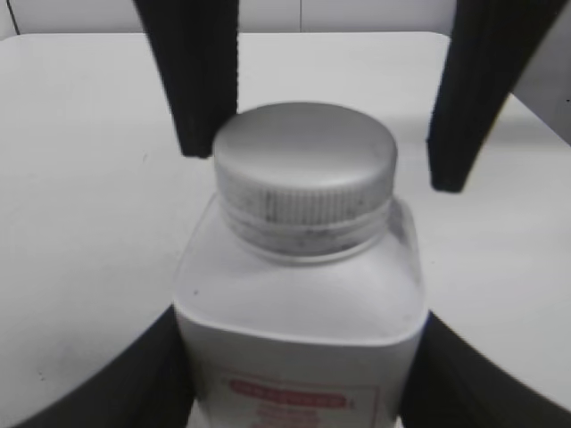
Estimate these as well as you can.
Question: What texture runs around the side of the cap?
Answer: fine vertical ridges

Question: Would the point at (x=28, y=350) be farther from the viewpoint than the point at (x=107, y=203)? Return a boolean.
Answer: False

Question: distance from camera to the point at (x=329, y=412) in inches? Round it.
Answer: Approx. 4 inches

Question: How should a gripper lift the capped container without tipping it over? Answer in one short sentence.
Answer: Hold it firmly from both sides and lift it straight up.

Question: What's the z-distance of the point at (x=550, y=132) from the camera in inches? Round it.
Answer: Approx. 13 inches

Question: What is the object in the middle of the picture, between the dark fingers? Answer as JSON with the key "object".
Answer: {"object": "bottle"}

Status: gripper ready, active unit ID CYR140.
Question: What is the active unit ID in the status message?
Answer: CYR140

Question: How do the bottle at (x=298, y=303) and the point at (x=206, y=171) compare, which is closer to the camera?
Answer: The bottle at (x=298, y=303)

